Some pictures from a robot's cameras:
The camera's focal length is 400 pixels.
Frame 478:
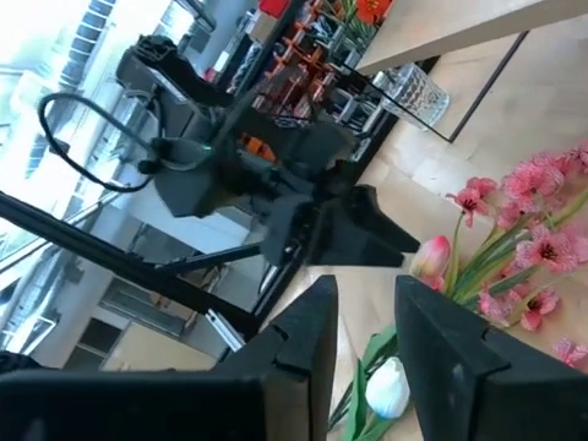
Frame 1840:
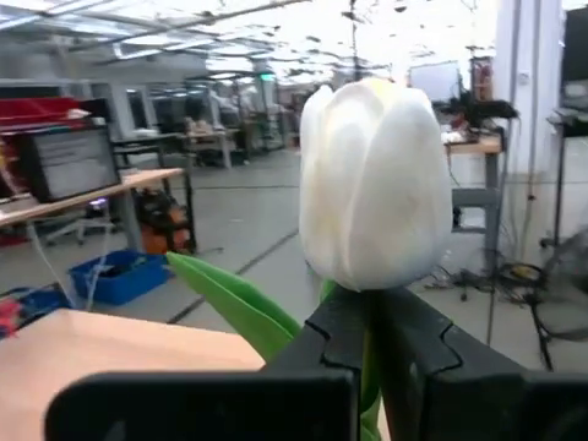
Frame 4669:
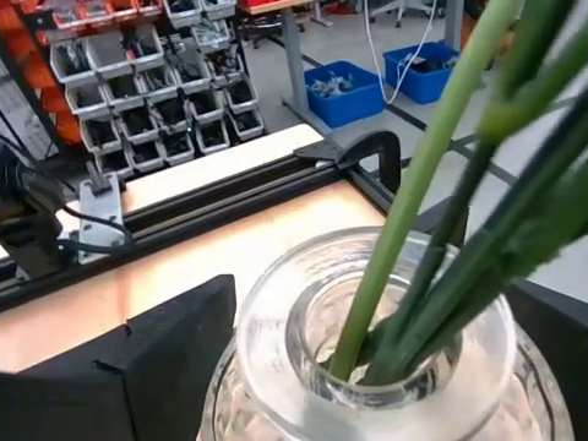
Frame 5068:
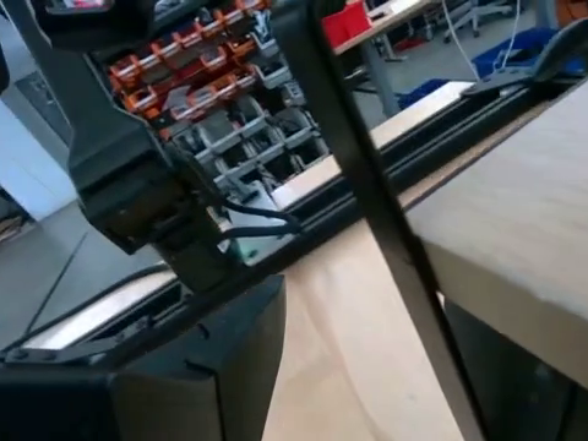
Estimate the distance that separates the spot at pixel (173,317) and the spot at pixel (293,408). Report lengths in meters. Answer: 0.162 m
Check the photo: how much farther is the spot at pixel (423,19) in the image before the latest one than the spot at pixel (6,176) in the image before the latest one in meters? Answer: 3.313 m
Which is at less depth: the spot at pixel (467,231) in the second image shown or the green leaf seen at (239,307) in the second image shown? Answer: The green leaf seen at (239,307) in the second image shown
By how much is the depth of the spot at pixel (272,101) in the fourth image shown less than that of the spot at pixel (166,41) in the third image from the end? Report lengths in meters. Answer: 3.233 m
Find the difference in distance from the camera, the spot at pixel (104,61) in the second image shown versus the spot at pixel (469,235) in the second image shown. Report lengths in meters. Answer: 2.059 m
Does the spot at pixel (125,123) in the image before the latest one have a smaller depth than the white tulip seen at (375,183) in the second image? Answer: No
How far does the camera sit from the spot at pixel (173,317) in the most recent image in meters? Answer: 0.355 m
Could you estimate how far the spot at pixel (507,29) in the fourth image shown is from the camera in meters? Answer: 3.113 m
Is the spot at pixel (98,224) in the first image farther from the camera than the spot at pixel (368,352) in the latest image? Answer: Yes
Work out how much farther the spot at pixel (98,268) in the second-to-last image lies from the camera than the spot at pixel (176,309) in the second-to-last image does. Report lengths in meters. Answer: 0.380 m
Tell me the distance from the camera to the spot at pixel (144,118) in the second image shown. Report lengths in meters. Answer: 5.326 m
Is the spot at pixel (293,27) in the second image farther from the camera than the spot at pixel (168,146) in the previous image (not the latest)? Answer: Yes
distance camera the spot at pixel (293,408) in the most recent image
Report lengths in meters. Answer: 0.235 m
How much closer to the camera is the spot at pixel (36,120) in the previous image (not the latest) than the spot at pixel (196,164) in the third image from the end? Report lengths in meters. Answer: 3.485 m
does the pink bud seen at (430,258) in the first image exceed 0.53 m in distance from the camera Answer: No
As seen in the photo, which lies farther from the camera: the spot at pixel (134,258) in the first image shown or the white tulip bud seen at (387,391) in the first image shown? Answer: The spot at pixel (134,258) in the first image shown
